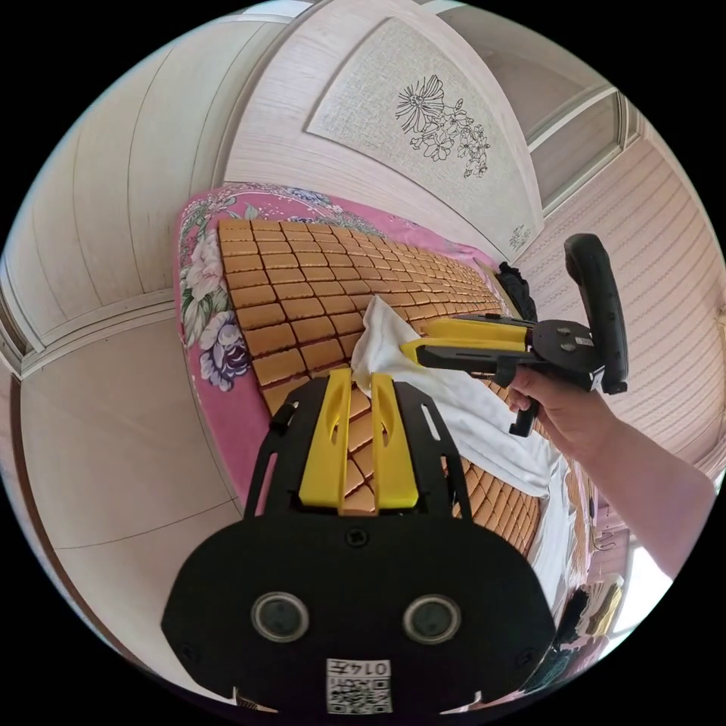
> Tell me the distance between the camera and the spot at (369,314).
27 cm.
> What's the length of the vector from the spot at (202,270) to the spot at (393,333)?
26 cm.
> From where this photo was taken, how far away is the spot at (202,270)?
19 cm.
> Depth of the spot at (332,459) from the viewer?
7 cm.
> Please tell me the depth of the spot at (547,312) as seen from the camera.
127 cm.
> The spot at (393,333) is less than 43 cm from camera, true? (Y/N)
Y.
